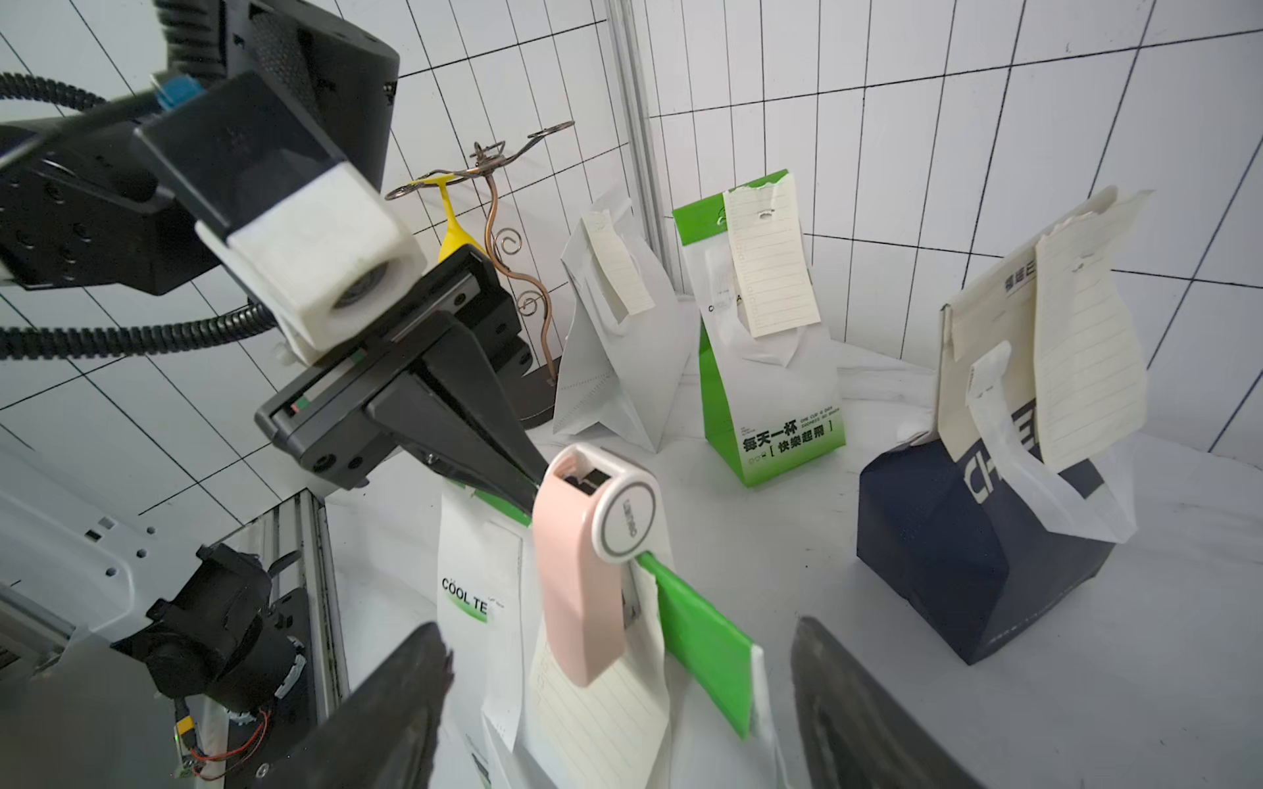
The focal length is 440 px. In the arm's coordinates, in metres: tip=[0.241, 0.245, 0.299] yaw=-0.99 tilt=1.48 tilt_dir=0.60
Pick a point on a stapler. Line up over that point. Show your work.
Stapler: at (580, 580)
Going straight down, the gripper lands: below the image
Gap right in the image ~ -0.013 m
Gap up in the image ~ 0.028 m
Image right, in the arm's axes = (cos(yaw), sin(yaw)) = (cos(-0.99), sin(-0.99)) = (0.549, -0.836)
Image up, in the arm's axes = (-sin(yaw), cos(yaw)) = (0.836, 0.549)
Move = gap right * image right + gap up * image up = -0.013 * (0.549, -0.836) + 0.028 * (0.836, 0.549) = (0.016, 0.026) m
Goal = tip + move = (0.241, 0.245) + (0.016, 0.026) = (0.257, 0.271) m
Length of the move = sqrt(0.016**2 + 0.026**2) = 0.031 m
Lined up to begin with (within 0.02 m)? 0.031 >= 0.02, so no
